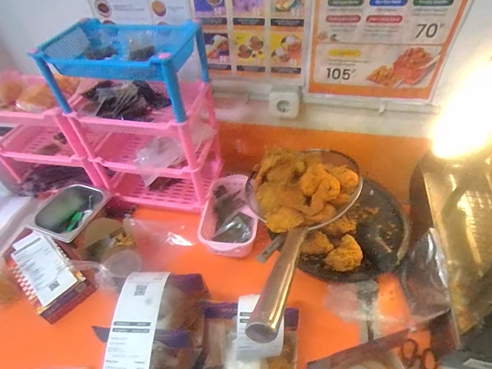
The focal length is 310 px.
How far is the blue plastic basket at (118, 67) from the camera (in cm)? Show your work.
Opposite edges: (28, 54), (206, 60)
Actual size ≈ 37.4 cm
Apparent size = √((206 - 28)² + (60 - 54)²) = 178 px
Depth = focal length × actual size / apparent size = 310 × 37.4 / 178 = 65.1 cm
